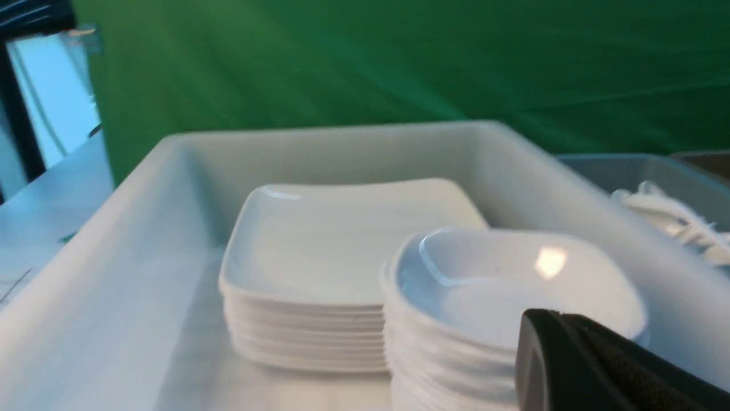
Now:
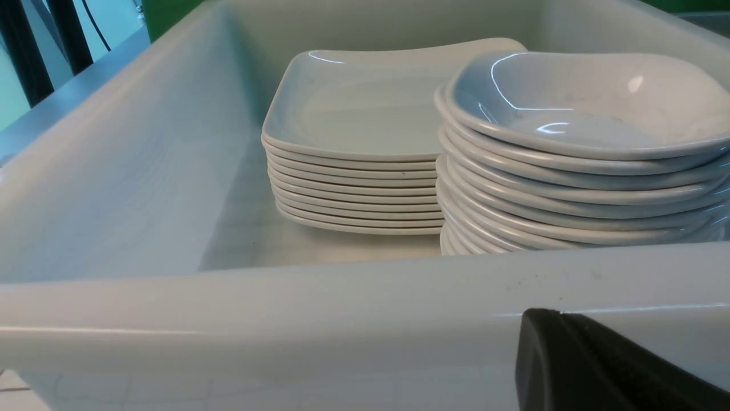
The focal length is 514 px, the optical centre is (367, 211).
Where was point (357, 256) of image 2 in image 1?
[309, 394]
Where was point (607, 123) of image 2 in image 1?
[526, 295]
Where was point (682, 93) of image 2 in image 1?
[584, 276]
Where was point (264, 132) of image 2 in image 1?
[223, 277]
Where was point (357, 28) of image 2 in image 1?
[312, 161]
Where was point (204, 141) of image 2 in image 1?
[163, 274]
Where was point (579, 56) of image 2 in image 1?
[502, 233]
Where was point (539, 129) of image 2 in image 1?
[471, 301]
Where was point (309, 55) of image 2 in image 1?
[266, 189]
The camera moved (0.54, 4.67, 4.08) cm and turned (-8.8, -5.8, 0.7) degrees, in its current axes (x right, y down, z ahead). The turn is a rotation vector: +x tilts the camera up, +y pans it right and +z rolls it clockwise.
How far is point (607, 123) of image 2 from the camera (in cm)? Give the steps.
Same point in image 1: (526, 295)
Lens distortion: small
With the camera's turn undone = (526, 295) rotated by (8.8, 5.8, -0.7) degrees = (583, 215)
Disparity in y = 215 − 123 = 92 px
Pixels from centre = 215 − 211 = 4 px
Depth = (focal length × move down − pixels from centre × move ahead) ÷ disparity = (514 × 4.67 − 4 × 4.08) ÷ 92 = (2400.38 − 16.32) ÷ 92 = 2384.06 ÷ 92 = 25.9 cm
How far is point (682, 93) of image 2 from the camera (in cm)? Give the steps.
Same point in image 1: (584, 276)
Lens distortion: small
With the camera's turn undone = (584, 276) rotated by (8.8, 5.8, -0.7) degrees = (647, 195)
Disparity in y = 195 − 93 = 102 px
Pixels from centre = 195 − 211 = -16 px
Depth = (focal length × move down − pixels from centre × move ahead) ÷ disparity = (514 × 4.67 − (-16) × 4.08) ÷ 102 = (2400.38 − (-65.28)) ÷ 102 = 2465.66 ÷ 102 = 24.2 cm
